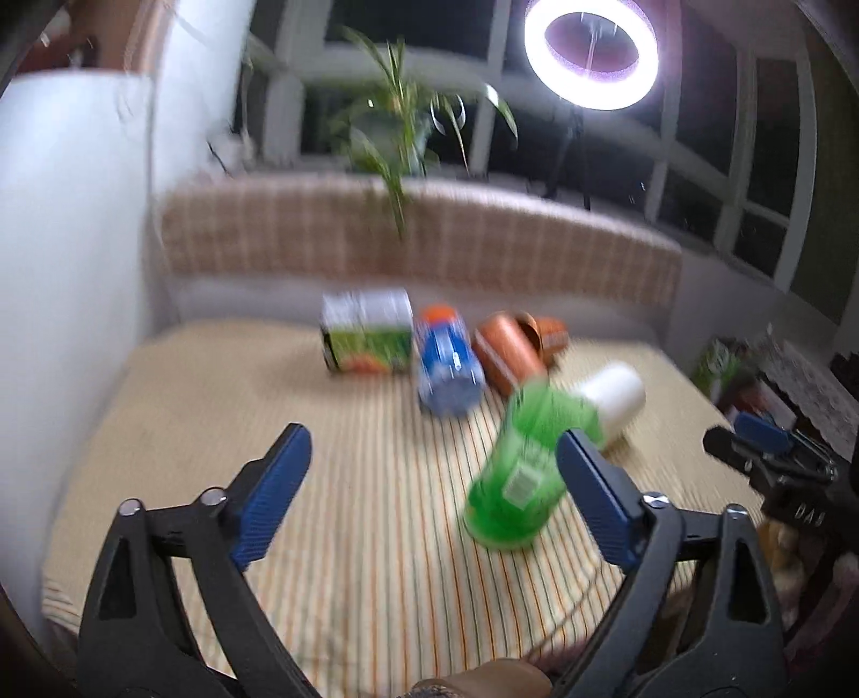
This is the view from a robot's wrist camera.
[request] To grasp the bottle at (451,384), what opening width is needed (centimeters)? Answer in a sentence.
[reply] For the bottle at (451,384), the width is 5.9 centimeters.
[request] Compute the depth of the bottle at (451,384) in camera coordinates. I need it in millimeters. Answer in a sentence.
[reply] In this image, the depth of the bottle at (451,384) is roughly 299 millimeters.
